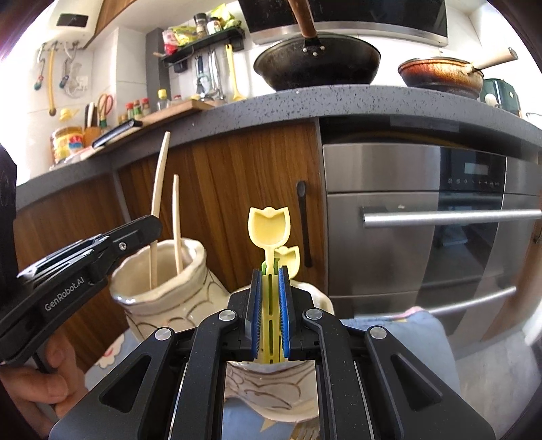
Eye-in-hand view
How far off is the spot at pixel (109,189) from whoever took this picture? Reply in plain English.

The spot at pixel (109,189) is at a depth of 39.1 centimeters.

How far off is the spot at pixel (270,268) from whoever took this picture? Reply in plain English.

The spot at pixel (270,268) is at a depth of 12.5 centimeters.

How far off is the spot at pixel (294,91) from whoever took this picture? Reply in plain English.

The spot at pixel (294,91) is at a depth of 23.9 centimeters.

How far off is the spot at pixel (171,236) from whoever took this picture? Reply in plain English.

The spot at pixel (171,236) is at a depth of 43.0 centimeters.

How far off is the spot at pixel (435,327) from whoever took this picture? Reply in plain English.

The spot at pixel (435,327) is at a depth of 17.9 centimeters.

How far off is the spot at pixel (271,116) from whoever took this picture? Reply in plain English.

The spot at pixel (271,116) is at a depth of 26.0 centimeters.

